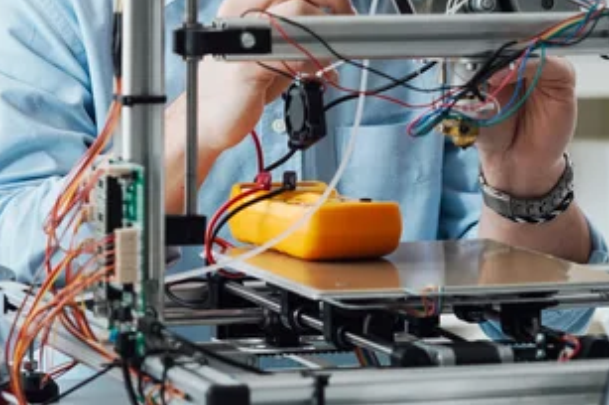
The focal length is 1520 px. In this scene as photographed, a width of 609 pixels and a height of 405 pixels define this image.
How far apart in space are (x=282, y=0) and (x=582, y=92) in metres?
1.76

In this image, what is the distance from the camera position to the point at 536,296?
102 cm

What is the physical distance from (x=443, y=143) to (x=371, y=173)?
0.10 metres

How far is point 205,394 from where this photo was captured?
0.83 m

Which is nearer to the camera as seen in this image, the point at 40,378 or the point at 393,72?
the point at 40,378

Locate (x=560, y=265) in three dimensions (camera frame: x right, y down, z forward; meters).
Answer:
(0.18, 0.04, 1.11)

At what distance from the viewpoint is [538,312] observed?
41.7 inches

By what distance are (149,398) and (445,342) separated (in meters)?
0.19

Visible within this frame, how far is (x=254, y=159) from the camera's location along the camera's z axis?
63.7 inches

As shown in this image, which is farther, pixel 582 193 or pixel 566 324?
pixel 582 193

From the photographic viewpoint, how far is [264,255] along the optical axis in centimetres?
114

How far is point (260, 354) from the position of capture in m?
1.04

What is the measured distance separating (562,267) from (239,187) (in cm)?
27

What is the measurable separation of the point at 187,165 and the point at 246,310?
0.45ft

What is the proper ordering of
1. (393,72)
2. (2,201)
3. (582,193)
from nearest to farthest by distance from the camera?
(2,201) → (393,72) → (582,193)

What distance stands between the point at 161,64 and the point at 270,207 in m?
0.21

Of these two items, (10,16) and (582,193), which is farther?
(582,193)

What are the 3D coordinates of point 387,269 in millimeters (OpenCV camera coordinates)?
(58, 46, 1075)

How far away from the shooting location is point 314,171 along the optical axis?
1660 mm

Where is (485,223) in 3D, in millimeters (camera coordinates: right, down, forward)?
(174, 20, 1487)

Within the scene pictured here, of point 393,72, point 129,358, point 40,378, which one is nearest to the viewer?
point 129,358

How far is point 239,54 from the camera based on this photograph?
979mm

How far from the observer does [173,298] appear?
1186 millimetres
